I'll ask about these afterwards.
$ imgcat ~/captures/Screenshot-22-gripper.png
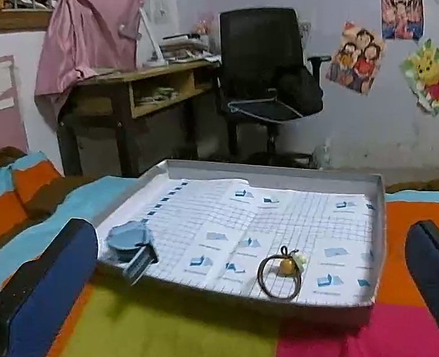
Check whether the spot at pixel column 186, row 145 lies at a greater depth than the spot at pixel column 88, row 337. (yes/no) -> yes
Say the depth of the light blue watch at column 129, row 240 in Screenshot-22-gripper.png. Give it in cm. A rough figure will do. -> around 41 cm
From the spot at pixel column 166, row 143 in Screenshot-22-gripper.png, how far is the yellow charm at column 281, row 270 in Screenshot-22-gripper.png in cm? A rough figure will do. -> around 192 cm
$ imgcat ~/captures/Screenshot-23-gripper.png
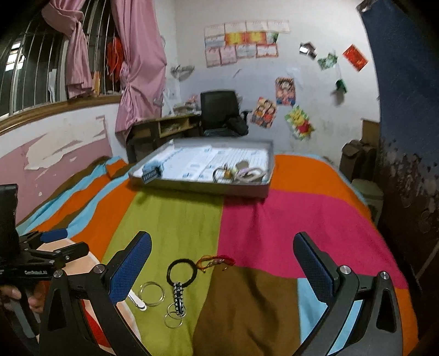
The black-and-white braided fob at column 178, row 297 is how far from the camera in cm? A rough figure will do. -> around 21 cm
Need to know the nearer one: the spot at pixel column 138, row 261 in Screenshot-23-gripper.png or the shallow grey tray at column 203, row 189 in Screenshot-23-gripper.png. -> the spot at pixel column 138, row 261 in Screenshot-23-gripper.png
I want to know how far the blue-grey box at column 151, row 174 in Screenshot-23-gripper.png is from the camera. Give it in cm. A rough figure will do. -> around 35 cm
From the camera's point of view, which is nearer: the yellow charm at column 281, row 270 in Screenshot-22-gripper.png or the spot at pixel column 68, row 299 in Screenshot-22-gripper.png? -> the spot at pixel column 68, row 299 in Screenshot-22-gripper.png
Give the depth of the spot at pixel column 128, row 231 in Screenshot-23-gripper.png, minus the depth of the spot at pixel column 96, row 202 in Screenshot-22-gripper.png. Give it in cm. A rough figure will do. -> -48 cm
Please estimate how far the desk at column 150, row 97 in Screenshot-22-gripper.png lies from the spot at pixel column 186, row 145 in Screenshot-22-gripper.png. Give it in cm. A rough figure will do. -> around 105 cm
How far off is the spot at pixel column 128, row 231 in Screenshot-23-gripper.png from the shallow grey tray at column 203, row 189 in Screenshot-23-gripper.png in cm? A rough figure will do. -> around 18 cm
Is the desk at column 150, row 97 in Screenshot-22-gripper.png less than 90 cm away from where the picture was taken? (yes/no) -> no
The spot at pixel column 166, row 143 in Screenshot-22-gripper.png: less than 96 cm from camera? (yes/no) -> no
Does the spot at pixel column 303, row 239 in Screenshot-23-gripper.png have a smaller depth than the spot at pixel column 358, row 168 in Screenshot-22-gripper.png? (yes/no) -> yes
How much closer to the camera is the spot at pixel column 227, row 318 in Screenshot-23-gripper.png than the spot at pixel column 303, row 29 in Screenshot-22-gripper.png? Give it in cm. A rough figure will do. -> 183 cm
